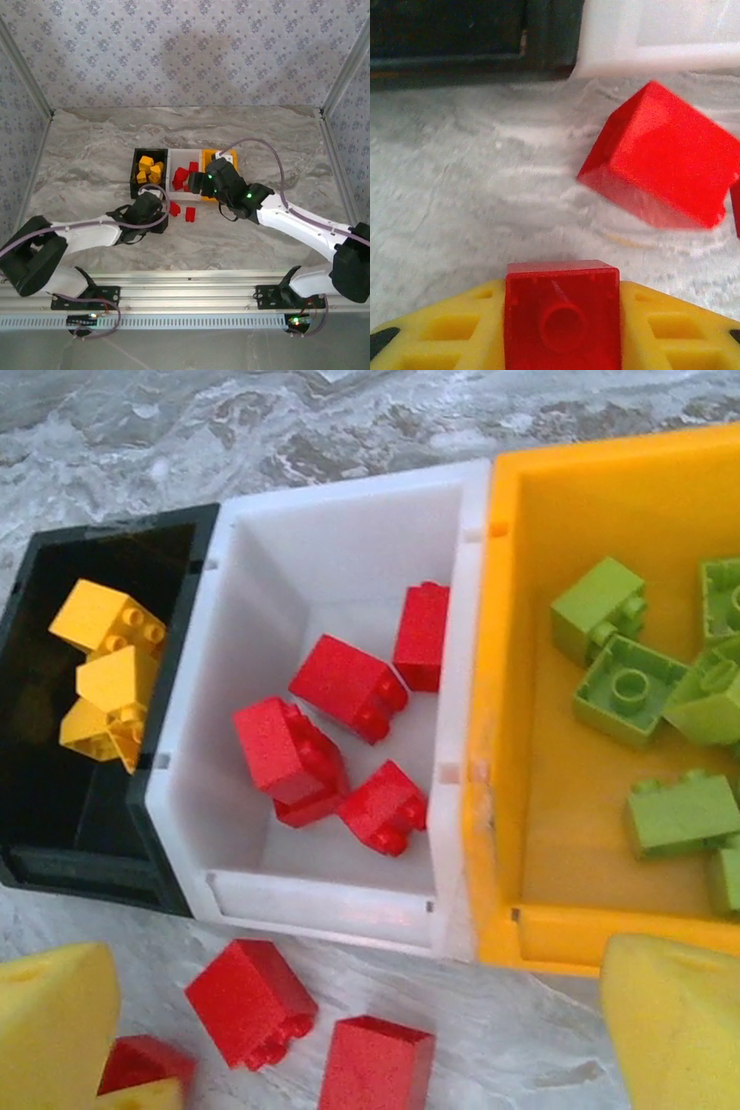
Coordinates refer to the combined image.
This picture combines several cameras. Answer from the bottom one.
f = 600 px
### Which sits further from the lens, the orange-yellow container at 489,758 or the black container at 44,834?
[1] the orange-yellow container
[2] the black container
[2]

### Please determine how far apart the white container at 321,902 and the black container at 44,834 are.
[1] 17.4cm
[2] 25.2cm
[1]

### Give me the depth of the spot at pixel 183,470.
[1] 18.3cm
[2] 41.0cm
[3] 27.4cm
[2]

### Depth of the white container at 321,902 from the viewer?
[1] 22.6cm
[2] 42.6cm
[3] 12.0cm
[1]

### The spot at pixel 731,566 is how far from the camera?
[1] 22.2cm
[2] 49.2cm
[3] 33.0cm
[4] 73.4cm
[1]

